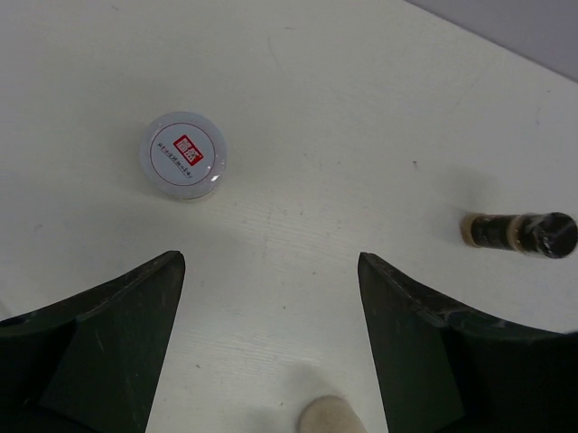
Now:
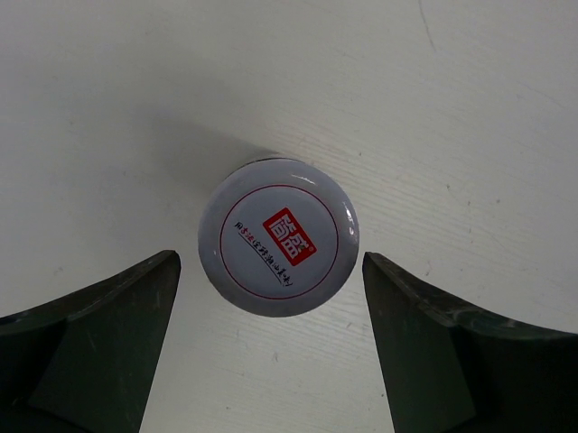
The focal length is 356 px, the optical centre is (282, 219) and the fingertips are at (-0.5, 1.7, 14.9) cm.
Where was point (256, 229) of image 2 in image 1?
[170, 146]
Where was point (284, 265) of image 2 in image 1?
[186, 166]
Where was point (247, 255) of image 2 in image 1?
[165, 162]
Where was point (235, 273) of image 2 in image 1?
[160, 173]
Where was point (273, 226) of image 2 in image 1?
[178, 144]
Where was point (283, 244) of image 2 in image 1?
[184, 154]
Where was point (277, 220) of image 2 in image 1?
[180, 141]
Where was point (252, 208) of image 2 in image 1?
[166, 135]
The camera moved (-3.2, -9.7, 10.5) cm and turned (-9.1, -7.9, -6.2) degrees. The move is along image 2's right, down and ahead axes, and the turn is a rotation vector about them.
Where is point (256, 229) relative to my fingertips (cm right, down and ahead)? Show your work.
In image 1: (170, 146)
Lens distortion: small
Without the rotation = (170, 146) rotated by (9.1, 7.9, 6.2) degrees = (230, 79)
Shift in y = 79 - 229 = -150 px
Pixels from centre = 79 - 219 = -140 px
Depth = (focal length × move down - pixels from centre × move ahead) / shift = (356 × (-9.7) - (-140) × 10.5) / (-150) = (-3453.2 - (-1470)) / (-150) = -1983.2 / (-150) = 13.2 cm
Right of the camera = (x - centre x) × depth / focal length = (256 - 282) × 13.2 / 356 = -1.0 cm
Down from the camera = (y - centre y) × depth / focal length = (229 - 219) × 13.2 / 356 = 0.4 cm
From the fingertips = (right, down, depth) - fingertips = (-1.0, 0.4, 13.2) - (-0.5, 1.7, 14.9) = (-0.5, -1.3, -1.7) cm
Between the fingers? no
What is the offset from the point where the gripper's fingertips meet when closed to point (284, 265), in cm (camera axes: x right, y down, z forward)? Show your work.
In image 1: (186, 166)
Lens distortion: small
Without the rotation = (186, 166) rotated by (9.1, 7.9, 6.2) degrees = (244, 101)
Shift in y = 101 - 265 = -164 px
Pixels from centre = 101 - 219 = -118 px
Depth = (focal length × move down - pixels from centre × move ahead) / shift = (356 × (-9.7) - (-118) × 10.5) / (-164) = (-3453.2 - (-1239)) / (-164) = -2214.2 / (-164) = 13.5 cm
Right of the camera = (x - centre x) × depth / focal length = (284 - 282) × 13.5 / 356 = 0.1 cm
Down from the camera = (y - centre y) × depth / focal length = (265 - 219) × 13.5 / 356 = 1.7 cm
From the fingertips = (right, down, depth) - fingertips = (0.1, 1.7, 13.5) - (-0.5, 1.7, 14.9) = (0.6, 0.0, -1.4) cm
Between the fingers? maybe
